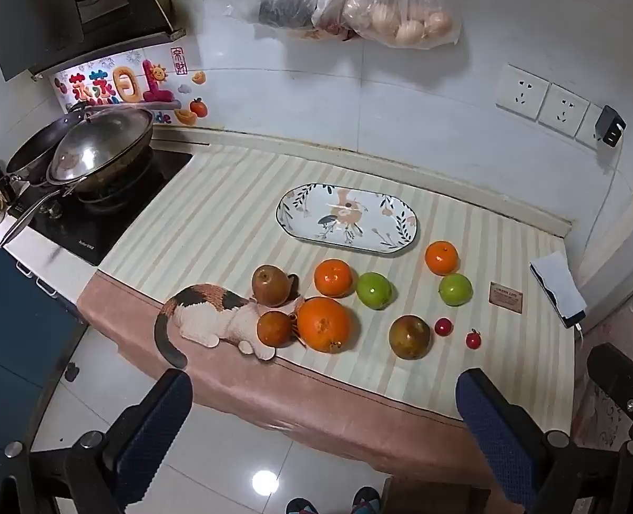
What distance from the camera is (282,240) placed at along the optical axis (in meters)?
0.61

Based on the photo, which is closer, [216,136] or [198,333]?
[198,333]

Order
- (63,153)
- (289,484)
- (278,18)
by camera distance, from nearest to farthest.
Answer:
(278,18), (63,153), (289,484)

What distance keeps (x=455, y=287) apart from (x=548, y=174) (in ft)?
1.14

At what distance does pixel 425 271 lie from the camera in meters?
0.56

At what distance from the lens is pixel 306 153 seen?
29.79 inches

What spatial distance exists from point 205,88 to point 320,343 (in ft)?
2.21

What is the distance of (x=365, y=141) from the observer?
0.68 m

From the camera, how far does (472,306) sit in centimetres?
51.7

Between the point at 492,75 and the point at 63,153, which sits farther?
the point at 63,153

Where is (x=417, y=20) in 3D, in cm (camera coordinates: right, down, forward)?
(14.8, -35.9, 37.4)

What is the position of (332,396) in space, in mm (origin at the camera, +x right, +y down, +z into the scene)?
(22, 200, 435)

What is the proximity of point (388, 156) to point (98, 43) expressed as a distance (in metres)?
0.80

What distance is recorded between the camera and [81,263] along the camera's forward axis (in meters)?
0.60

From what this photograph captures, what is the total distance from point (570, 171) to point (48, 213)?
130.4 cm

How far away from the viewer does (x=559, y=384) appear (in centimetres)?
41.7

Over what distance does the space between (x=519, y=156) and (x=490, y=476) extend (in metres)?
0.59

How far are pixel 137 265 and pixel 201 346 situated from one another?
245mm

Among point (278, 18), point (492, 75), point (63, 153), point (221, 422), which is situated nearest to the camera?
point (278, 18)

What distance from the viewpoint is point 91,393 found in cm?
111.4

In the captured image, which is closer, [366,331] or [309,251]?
[366,331]

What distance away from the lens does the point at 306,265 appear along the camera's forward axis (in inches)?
22.78

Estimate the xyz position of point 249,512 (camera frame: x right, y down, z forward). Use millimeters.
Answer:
(-245, 906, 870)
